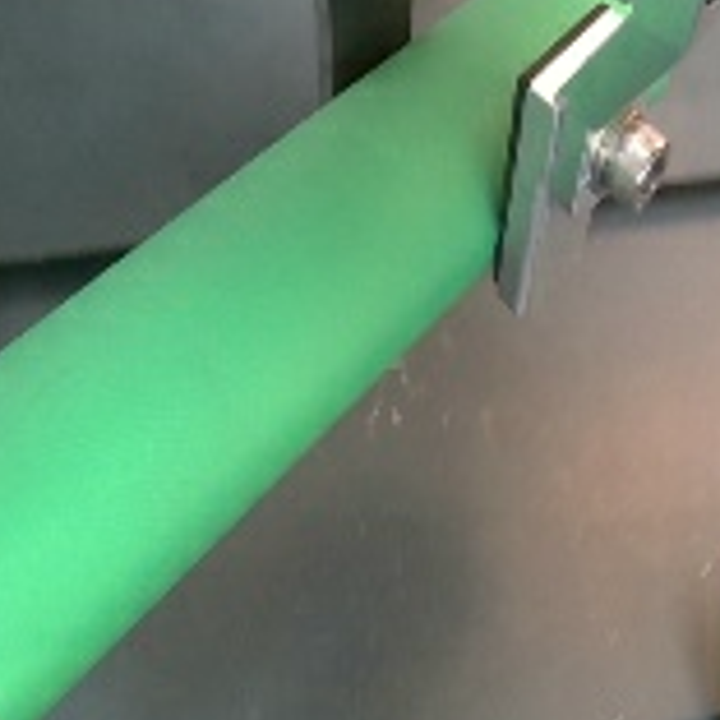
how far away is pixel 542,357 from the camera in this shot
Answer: 23.7 centimeters
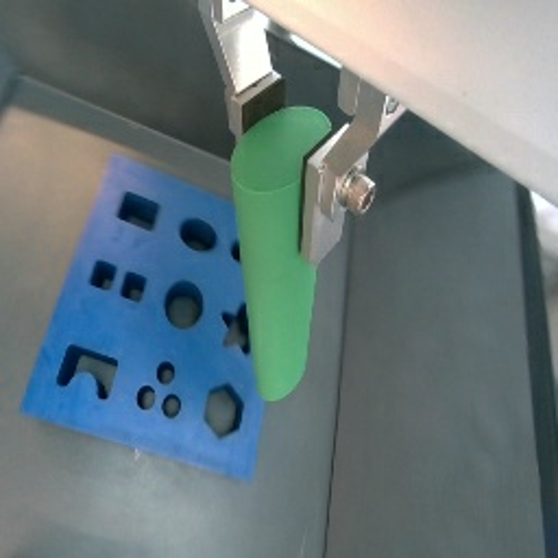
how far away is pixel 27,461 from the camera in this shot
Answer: 34.7 centimeters
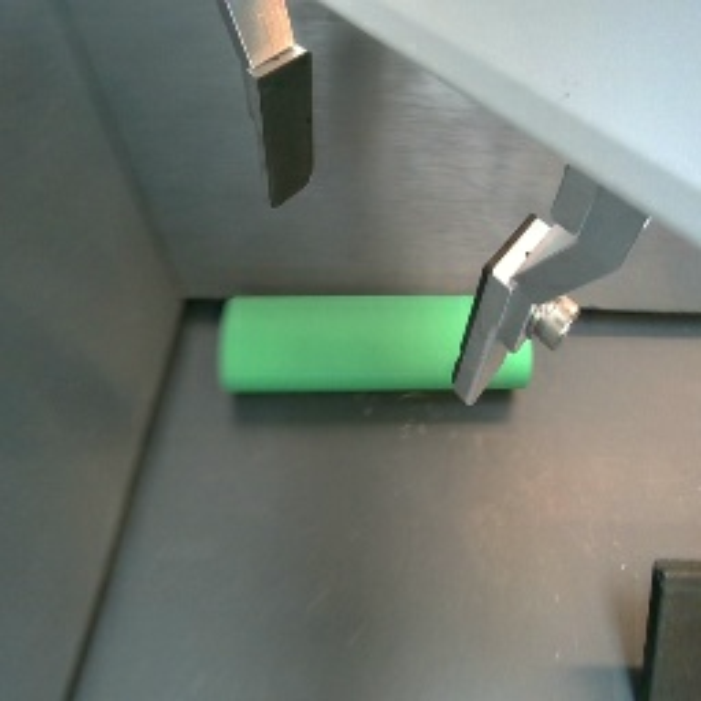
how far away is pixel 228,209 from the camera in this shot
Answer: 24.5 centimeters
